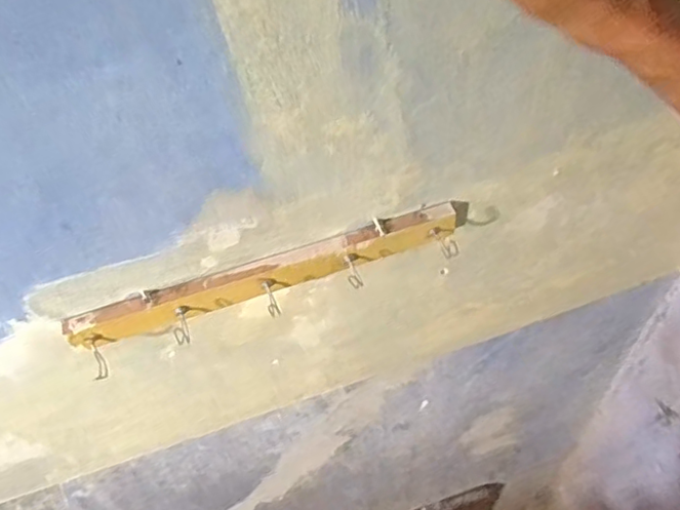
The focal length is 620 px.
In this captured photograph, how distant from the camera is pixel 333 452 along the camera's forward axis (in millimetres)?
1063

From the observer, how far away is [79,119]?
0.43 meters

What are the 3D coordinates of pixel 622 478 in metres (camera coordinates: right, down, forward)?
(0.618, 0.489, 1.344)

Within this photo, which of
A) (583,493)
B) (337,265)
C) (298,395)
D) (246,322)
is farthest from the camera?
(583,493)

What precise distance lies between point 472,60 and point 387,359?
1.558 feet

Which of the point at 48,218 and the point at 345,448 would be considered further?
the point at 345,448

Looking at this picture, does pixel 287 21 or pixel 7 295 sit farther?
pixel 7 295

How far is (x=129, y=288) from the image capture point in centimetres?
58.1

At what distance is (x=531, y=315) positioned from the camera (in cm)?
87.5

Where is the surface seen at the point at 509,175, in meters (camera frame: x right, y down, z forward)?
(0.178, -0.083, 0.641)

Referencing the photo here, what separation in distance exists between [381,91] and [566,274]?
1.501 feet

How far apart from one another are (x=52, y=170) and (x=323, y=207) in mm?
230

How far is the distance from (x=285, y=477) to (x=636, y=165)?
2.524 feet

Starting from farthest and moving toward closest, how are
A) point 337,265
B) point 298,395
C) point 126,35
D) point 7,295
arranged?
1. point 298,395
2. point 337,265
3. point 7,295
4. point 126,35

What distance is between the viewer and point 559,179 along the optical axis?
66.9cm

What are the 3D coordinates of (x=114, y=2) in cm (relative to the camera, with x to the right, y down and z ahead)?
(-13.7, -15.3, 37.4)

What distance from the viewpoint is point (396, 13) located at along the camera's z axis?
44.7 centimetres

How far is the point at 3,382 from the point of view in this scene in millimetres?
629

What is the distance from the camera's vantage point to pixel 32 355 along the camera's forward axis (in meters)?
0.61

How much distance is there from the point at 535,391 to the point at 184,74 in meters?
0.94

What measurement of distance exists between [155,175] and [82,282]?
0.451ft

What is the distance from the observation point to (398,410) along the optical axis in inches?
39.99

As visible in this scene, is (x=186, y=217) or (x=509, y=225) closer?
(x=186, y=217)
